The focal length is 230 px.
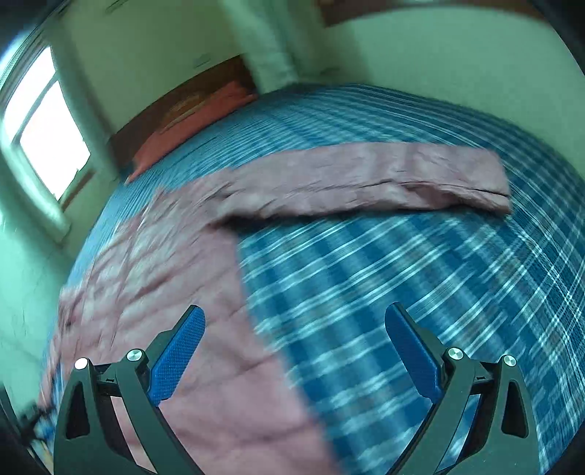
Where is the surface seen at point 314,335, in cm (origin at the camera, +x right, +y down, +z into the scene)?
(1.4, 6.8, 16.1)

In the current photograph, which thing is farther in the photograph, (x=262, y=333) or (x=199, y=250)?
(x=199, y=250)

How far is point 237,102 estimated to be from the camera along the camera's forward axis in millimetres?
1112

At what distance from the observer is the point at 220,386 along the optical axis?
0.468ft

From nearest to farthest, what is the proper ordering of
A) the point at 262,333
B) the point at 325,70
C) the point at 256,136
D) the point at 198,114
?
the point at 262,333 < the point at 256,136 < the point at 325,70 < the point at 198,114

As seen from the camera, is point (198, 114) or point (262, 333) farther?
point (198, 114)

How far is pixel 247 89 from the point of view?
1261mm

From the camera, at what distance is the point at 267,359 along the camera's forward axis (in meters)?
0.15

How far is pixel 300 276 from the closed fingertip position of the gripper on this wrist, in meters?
0.07

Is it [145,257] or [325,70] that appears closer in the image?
[145,257]

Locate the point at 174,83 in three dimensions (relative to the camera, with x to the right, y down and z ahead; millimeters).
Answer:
(-954, -1272, 1240)

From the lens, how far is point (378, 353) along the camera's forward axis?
135 mm

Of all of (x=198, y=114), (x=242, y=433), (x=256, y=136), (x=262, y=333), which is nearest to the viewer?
(x=242, y=433)

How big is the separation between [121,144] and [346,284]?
79.80 inches

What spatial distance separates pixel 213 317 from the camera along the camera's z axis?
19.1cm

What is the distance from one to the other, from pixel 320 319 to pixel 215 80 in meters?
1.84

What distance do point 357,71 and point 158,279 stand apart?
2.823ft

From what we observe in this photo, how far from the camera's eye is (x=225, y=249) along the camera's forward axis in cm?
25.4

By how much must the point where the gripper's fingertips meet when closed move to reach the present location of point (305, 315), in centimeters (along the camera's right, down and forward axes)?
(0.7, 2.0, 4.6)

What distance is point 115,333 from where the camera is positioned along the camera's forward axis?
215 mm

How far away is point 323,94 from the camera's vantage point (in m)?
0.63

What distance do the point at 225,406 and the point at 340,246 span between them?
170 mm

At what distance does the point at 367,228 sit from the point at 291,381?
15.2cm

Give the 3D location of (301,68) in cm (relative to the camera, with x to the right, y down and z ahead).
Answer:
(2.0, -68.0, 67.4)

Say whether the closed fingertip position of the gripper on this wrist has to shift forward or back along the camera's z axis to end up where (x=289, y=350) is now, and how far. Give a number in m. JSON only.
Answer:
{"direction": "forward", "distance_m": 0.029}

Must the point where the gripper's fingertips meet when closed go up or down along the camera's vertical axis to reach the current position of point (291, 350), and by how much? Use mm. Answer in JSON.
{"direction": "down", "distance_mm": 44}

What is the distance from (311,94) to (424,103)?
1.482ft
